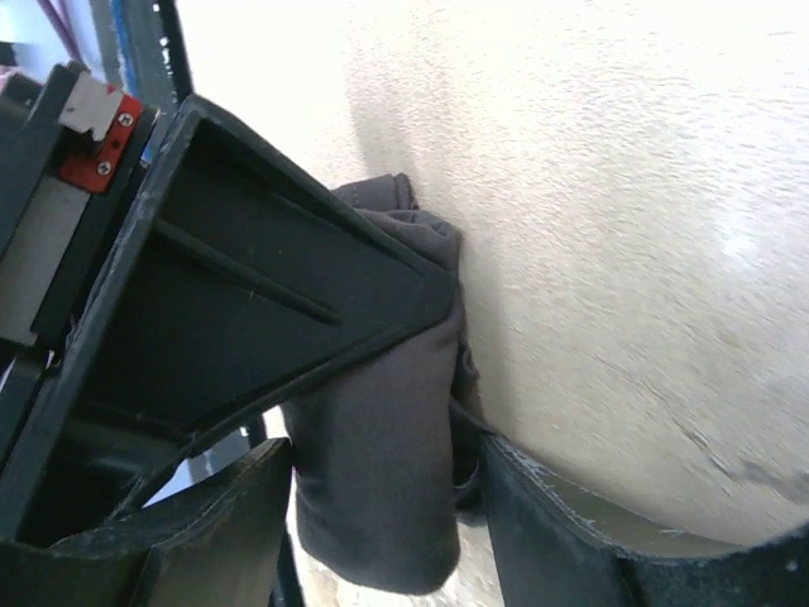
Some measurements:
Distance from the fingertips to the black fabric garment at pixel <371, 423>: 0.6 inches.
